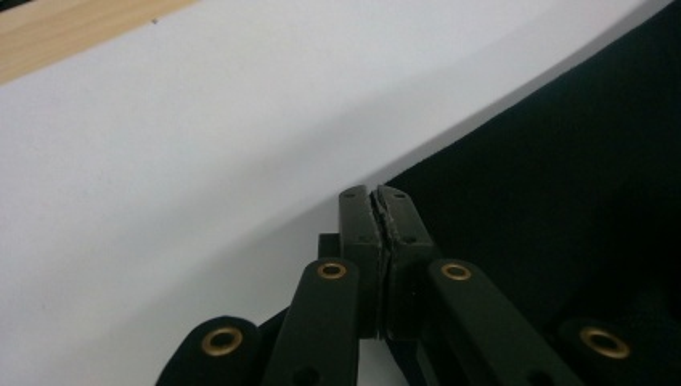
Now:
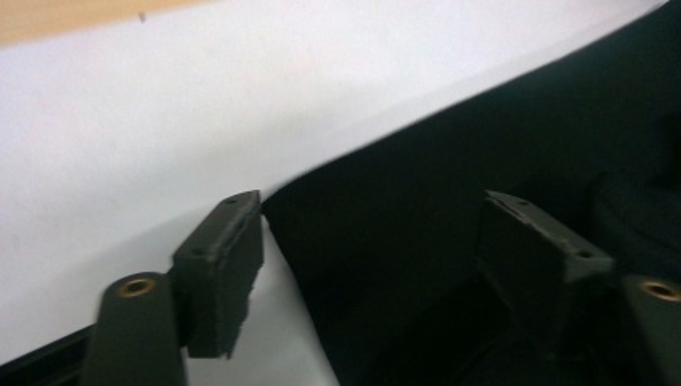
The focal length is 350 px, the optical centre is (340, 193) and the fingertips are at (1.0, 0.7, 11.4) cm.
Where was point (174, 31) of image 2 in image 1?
[181, 28]
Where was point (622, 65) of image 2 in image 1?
out of view
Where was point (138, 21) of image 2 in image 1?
[152, 24]
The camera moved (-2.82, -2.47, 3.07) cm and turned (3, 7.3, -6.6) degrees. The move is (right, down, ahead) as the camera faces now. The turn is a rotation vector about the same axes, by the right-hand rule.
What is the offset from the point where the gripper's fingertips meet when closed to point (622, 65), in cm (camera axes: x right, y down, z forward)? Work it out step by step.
Same point in image 1: out of view, so can't triangulate
Estimated depth ≈ 22.5 cm
Right of the camera ≈ 18.3 cm
Down from the camera ≈ -8.3 cm
Offset = (right, down, depth) - fingertips = (18.3, -8.3, 22.5) - (1.0, 0.7, 11.4) = (17.3, -9.0, 11.1) cm
Between the fingers? no
